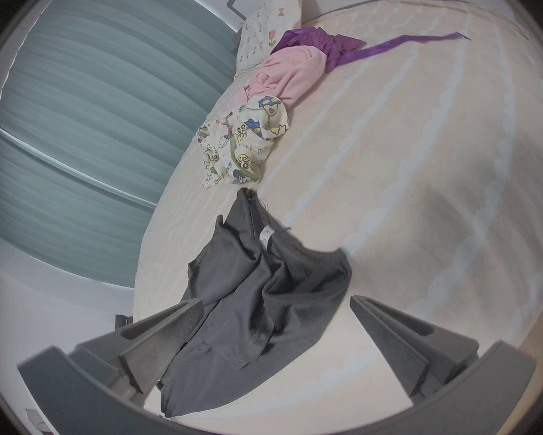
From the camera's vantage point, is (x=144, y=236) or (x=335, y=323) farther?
(x=144, y=236)

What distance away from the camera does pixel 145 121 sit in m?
1.022

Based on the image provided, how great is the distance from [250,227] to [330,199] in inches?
4.09

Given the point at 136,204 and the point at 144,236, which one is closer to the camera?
the point at 144,236

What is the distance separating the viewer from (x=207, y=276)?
0.247 meters

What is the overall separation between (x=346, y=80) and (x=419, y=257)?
11.17 inches

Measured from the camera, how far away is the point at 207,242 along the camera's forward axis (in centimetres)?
30.7

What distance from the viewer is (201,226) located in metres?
0.352

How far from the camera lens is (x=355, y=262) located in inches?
4.95

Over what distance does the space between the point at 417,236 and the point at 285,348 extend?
6.00 inches

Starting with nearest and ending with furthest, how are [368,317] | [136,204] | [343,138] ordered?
1. [368,317]
2. [343,138]
3. [136,204]

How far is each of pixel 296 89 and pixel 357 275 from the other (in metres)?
0.305

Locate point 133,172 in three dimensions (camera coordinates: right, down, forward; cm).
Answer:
(-128.9, -42.4, 118.5)

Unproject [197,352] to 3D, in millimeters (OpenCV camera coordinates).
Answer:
(-126, 227, 207)

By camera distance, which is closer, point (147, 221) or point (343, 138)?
point (343, 138)

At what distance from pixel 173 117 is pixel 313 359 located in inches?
65.51

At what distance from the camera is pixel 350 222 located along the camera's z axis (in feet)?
0.460

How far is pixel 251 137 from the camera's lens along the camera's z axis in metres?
0.237

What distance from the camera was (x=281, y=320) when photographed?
0.447ft

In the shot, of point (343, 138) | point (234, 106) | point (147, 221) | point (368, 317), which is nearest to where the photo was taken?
point (368, 317)

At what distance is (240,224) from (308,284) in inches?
5.17

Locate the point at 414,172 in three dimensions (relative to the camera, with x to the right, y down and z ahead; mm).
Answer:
(127, -40, 111)

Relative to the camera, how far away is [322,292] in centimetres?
12.4
